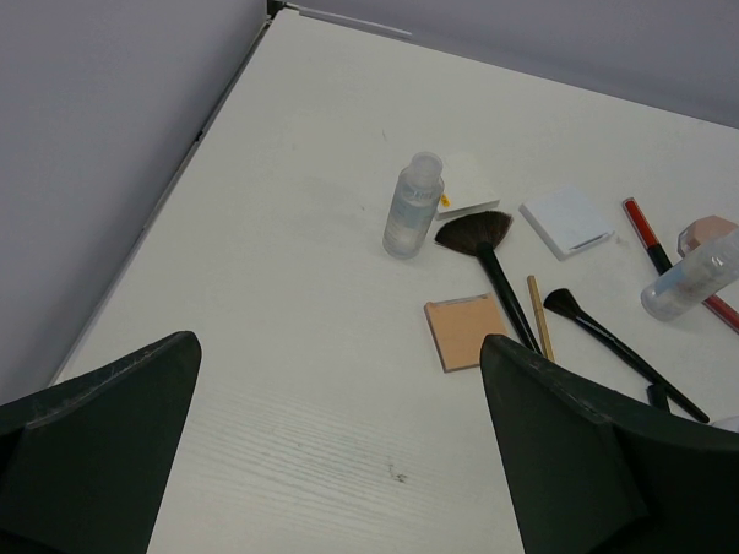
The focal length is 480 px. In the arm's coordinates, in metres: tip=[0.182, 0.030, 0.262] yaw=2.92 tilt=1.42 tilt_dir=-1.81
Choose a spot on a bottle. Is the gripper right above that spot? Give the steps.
Bottle: at (721, 260)
Where the gripper would land: (316, 477)
Offset right in the picture ≈ 0.329 m
Offset up in the picture ≈ 0.160 m
Picture right, in the arm's axes = (cos(yaw), sin(yaw)) = (cos(2.92), sin(2.92)) = (-0.976, 0.220)
Picture up, in the arm's axes = (-sin(yaw), cos(yaw)) = (-0.220, -0.976)
Move = offset right × picture right + offset up × picture up = 0.329 × (-0.976, 0.220) + 0.160 × (-0.220, -0.976) = (-0.356, -0.084) m
New position = tip + move = (0.182, 0.030) + (-0.356, -0.084) = (-0.174, -0.054) m
Distance to move = √((-0.356)² + (-0.084)²) = 0.366 m
Lined up (within 0.02 m)? 0.366 ≥ 0.02, so no
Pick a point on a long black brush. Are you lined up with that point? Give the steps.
Long black brush: at (473, 235)
Where the gripper would land: (316, 477)
Offset right in the picture ≈ 0.150 m
Offset up in the picture ≈ 0.234 m
Picture right, in the arm's axes = (cos(yaw), sin(yaw)) = (cos(2.92), sin(2.92)) = (-0.976, 0.220)
Picture up, in the arm's axes = (-sin(yaw), cos(yaw)) = (-0.220, -0.976)
Move = offset right × picture right + offset up × picture up = 0.150 × (-0.976, 0.220) + 0.234 × (-0.220, -0.976) = (-0.198, -0.195) m
New position = tip + move = (0.182, 0.030) + (-0.198, -0.195) = (-0.016, -0.165) m
Distance to move = √((-0.198)² + (-0.195)²) = 0.278 m
Lined up (within 0.02 m)? 0.278 ≥ 0.02, so no
